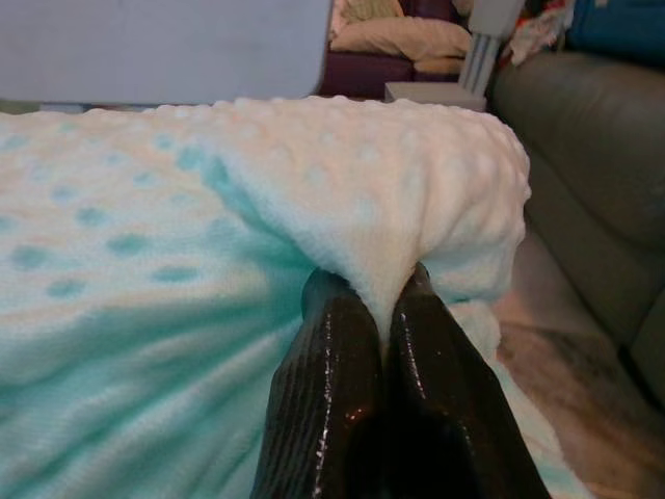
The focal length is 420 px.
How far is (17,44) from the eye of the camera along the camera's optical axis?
389 mm

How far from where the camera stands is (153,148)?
0.474ft

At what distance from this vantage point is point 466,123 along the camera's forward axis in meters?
0.15

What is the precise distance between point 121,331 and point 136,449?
0.076 feet

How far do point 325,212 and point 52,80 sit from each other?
0.43 meters

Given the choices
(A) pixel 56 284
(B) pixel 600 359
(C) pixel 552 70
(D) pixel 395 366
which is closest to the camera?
(D) pixel 395 366

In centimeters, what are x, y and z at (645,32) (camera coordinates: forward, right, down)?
(77.9, 57.3, -40.1)

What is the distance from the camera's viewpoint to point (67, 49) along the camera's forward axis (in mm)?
386

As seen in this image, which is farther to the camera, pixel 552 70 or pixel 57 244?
pixel 552 70

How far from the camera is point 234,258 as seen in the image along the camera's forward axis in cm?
9.8

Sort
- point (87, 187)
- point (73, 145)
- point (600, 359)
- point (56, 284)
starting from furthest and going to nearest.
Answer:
1. point (600, 359)
2. point (73, 145)
3. point (87, 187)
4. point (56, 284)

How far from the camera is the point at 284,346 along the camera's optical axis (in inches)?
3.74

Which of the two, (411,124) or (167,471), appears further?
(411,124)

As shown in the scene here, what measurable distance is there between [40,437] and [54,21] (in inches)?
17.01

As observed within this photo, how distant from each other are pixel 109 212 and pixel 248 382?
0.200 feet

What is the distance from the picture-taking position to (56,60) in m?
0.39

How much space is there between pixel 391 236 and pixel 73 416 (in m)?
0.07

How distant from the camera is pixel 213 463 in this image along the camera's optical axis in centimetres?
8.7

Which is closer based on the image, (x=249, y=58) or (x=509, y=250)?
(x=509, y=250)

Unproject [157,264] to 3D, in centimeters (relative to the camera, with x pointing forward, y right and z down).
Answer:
(9.6, -4.1, 0.3)

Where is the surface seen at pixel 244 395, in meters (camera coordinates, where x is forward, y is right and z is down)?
(0.092, -0.019, 0.032)

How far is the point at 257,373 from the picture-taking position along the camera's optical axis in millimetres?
93

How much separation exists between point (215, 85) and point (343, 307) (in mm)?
373
